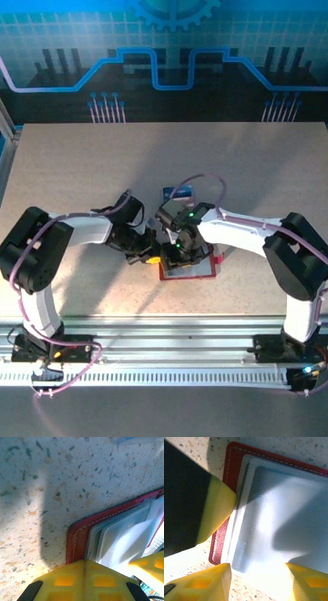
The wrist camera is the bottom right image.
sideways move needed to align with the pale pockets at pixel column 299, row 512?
Approximately 26 mm right.
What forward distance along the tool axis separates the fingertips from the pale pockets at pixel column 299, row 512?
9 mm forward.
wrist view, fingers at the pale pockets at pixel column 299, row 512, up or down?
Go up.
